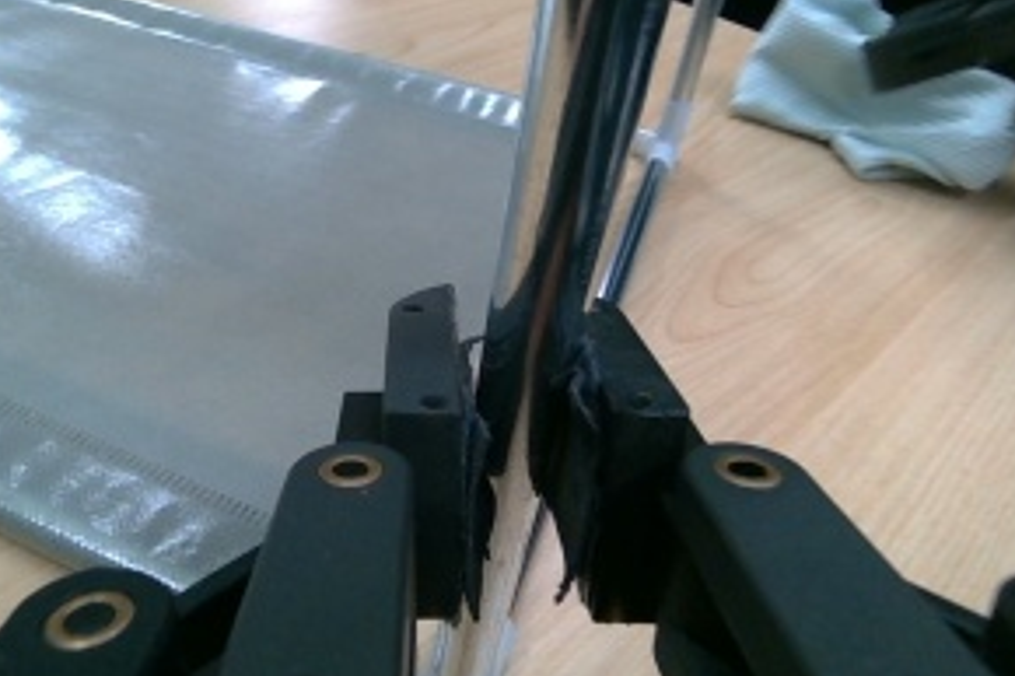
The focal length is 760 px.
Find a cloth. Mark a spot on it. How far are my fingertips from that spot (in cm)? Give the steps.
Where the fingertips would meet: at (490, 357), depth ≈ 11.2 cm
Cloth: at (869, 89), depth ≈ 34.2 cm
Forward = object depth − fingertip depth = 34.2 − 11.2 = 23.0 cm
Right of the fingertips ≈ 19.2 cm
Down from the fingertips ≈ -11.7 cm
Total distance = √(forward² + right² + down²) = √(23.0² + 19.2² + (-11.7)²) = 32.2 cm
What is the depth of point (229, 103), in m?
0.328
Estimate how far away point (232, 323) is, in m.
0.223
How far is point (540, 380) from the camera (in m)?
0.088
